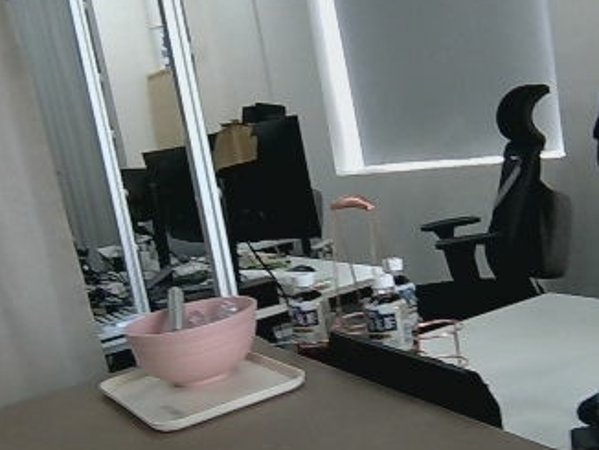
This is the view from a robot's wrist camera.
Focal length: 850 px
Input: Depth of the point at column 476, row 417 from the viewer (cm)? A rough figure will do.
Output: 90
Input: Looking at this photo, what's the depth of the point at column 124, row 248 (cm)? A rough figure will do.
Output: 205
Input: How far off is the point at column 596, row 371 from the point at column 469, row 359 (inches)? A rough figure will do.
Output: 9
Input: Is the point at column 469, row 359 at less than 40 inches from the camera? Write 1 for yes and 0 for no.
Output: 0
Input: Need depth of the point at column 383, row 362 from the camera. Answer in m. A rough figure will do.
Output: 1.08
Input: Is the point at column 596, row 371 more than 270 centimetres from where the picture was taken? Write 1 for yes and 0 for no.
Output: 0
